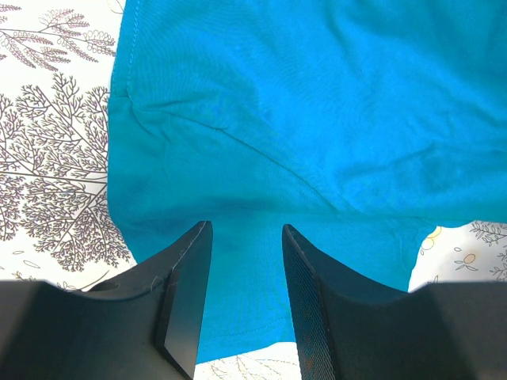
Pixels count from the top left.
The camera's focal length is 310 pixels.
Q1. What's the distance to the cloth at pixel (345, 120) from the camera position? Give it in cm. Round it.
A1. 17

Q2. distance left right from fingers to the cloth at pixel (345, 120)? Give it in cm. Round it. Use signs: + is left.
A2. -5

